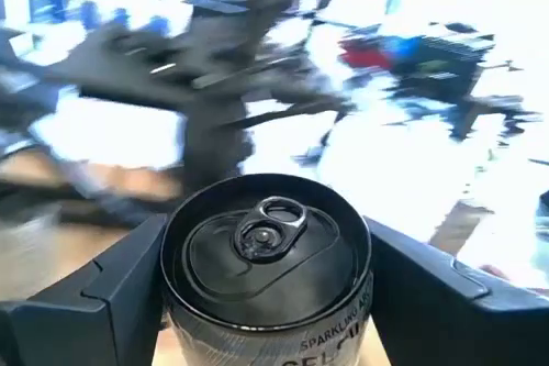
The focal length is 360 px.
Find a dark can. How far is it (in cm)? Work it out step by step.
Position in the image: (268, 246)
Endpoints: (163, 269), (370, 269)
Size in pixels = 370 - 163 = 207 px
Actual size ~ 4.8 cm
Distance from the camera = focal length * actual size / size in pixels = 360 * 4.8 / 207 = 8.3 cm
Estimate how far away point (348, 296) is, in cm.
7.6
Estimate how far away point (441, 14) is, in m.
2.22
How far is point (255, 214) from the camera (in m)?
0.10
